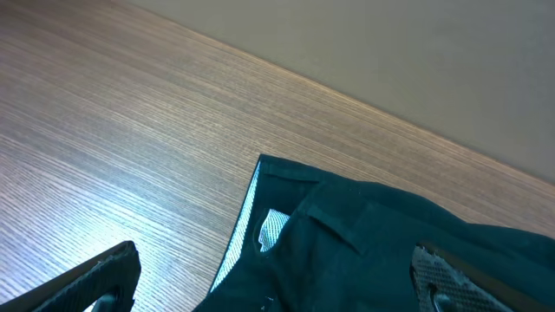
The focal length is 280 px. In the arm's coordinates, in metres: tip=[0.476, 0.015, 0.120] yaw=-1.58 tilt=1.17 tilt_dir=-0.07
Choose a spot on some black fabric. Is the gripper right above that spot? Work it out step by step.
Black fabric: pixel (334, 265)
Where the gripper would land: below the image
Gap right in the image ≈ 0.067 m
Gap up in the image ≈ 0.044 m
Image right, in the arm's axes = (cos(yaw), sin(yaw)) = (cos(-1.58), sin(-1.58)) = (-0.009, -1.000)
Image up, in the arm's axes = (-sin(yaw), cos(yaw)) = (1.000, -0.009)
Move = gap right × image right + gap up × image up = 0.067 × (-0.009, -1.000) + 0.044 × (1.000, -0.009) = (0.043, -0.067) m
Goal = tip + move = (0.476, 0.015) + (0.043, -0.067) = (0.519, -0.052) m
Length of the move = √(0.043² + (-0.067)²) = 0.080 m
Lined up (within 0.02 m)? 0.080 ≥ 0.02, so no
